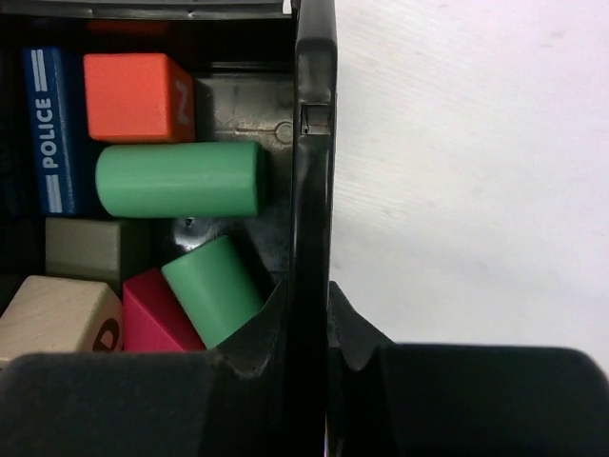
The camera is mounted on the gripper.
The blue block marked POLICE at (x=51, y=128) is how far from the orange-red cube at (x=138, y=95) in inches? 1.7 inches
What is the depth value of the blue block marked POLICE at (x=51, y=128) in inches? 6.5 inches
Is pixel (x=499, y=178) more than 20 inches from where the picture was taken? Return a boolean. false
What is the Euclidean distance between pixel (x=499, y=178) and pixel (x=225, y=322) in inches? 6.6 inches
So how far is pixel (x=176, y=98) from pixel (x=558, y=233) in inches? 8.8 inches
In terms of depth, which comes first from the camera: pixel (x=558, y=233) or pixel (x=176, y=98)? pixel (x=176, y=98)
